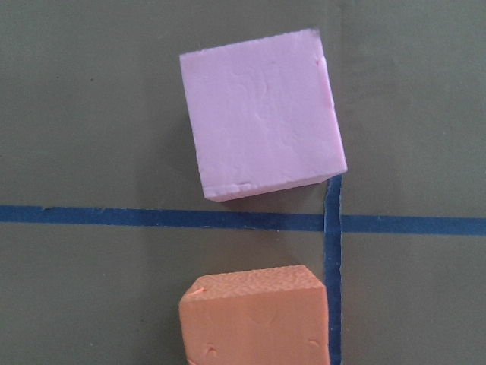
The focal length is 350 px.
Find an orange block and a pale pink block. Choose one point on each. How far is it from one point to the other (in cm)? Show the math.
Orange block: pixel (255, 317), depth ≈ 13.9 cm
Pale pink block: pixel (259, 95), depth ≈ 14.7 cm
Difference in the image plane ≈ 8.9 cm
Depth difference = 14.7 − 13.9 = 0.8 cm
Total distance = √(difference in the image plane² + depth difference²) = √(8.9² + 0.8²) = 8.9 cm
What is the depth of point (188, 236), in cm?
20.2
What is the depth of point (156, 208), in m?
0.203
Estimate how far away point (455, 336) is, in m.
0.194
